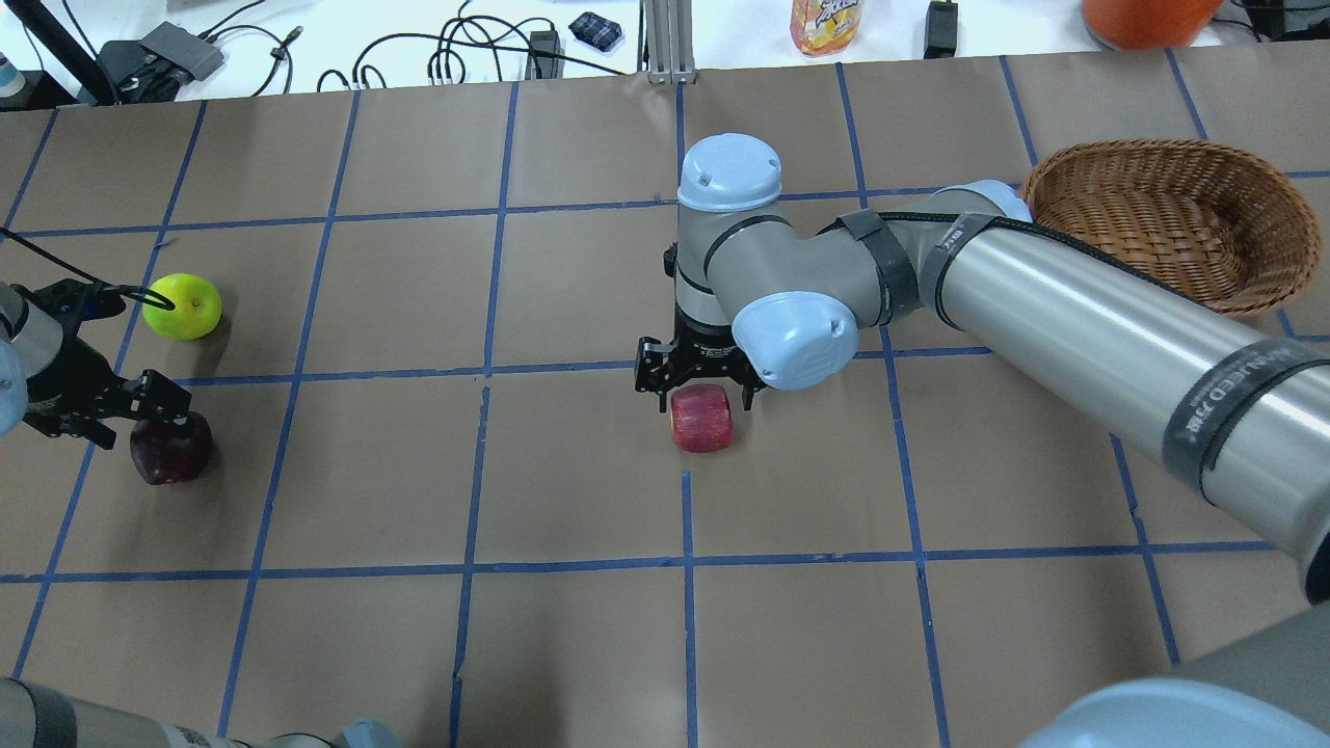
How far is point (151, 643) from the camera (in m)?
0.777
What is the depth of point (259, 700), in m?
0.748
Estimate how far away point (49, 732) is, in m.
0.323
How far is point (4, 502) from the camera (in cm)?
86.1
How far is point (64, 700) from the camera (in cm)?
34.6
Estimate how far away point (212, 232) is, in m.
1.003
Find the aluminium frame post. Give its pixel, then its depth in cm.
(667, 24), 97.3 cm
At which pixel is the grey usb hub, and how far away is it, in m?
(189, 52), 1.227 m
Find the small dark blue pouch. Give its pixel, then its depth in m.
(602, 33), 1.203 m
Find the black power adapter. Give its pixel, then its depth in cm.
(940, 19), 117.6 cm
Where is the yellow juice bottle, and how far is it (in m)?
(818, 27), 1.143 m
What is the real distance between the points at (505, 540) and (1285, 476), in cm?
68.6
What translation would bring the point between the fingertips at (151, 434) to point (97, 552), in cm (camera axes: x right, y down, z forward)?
-7.5, 13.6, 1.9
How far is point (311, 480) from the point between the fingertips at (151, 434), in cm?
17.5
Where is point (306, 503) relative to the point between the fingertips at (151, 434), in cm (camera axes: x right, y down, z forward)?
16.1, 8.1, 2.4
